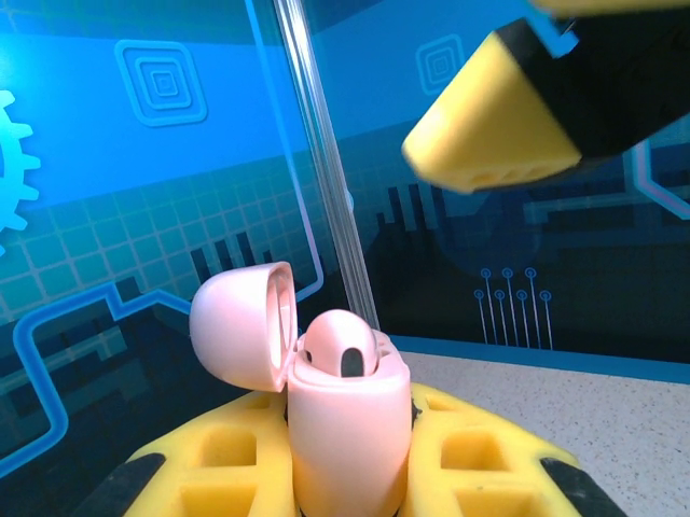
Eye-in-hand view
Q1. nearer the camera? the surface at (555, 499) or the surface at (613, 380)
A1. the surface at (555, 499)

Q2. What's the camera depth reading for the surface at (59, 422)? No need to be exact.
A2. ~484 millimeters

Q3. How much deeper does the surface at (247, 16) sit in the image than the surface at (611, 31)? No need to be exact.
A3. ~572 millimeters

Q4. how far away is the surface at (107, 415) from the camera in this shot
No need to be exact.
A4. ~522 millimeters

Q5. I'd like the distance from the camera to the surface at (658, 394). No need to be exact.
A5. ~519 millimeters

